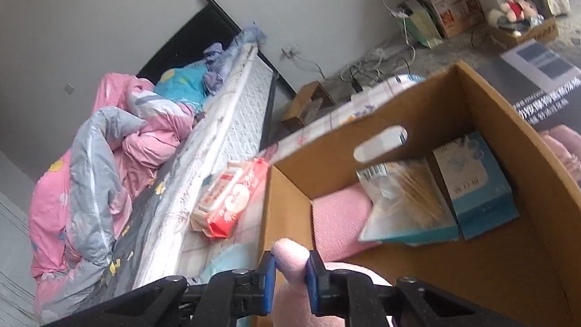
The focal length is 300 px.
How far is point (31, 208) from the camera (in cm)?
101.9
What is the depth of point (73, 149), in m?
0.950
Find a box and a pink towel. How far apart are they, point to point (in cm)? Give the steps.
Box: at (538, 269), depth ≈ 20.9 cm
Pink towel: at (341, 214), depth ≈ 39.5 cm
Difference in the image plane ≈ 17.7 cm
Depth difference = 39.5 − 20.9 = 18.6 cm
Distance = √(difference in the image plane² + depth difference²) = √(17.7² + 18.6²) = 25.7 cm
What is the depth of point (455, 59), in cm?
121.4
